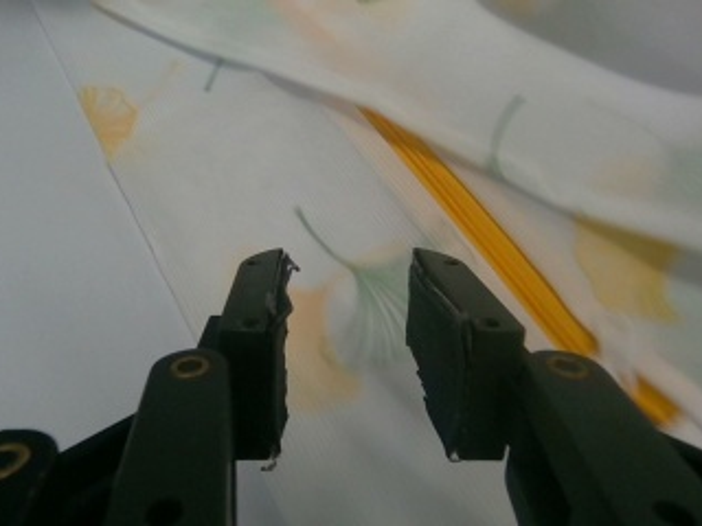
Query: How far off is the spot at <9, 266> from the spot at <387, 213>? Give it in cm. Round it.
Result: 13
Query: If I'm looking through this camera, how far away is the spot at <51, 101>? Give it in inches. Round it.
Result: 8
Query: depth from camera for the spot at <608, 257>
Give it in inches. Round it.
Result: 6
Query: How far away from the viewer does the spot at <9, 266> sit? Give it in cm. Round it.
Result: 16
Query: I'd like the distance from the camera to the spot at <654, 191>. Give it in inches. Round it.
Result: 7
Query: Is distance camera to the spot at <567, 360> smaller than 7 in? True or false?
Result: True
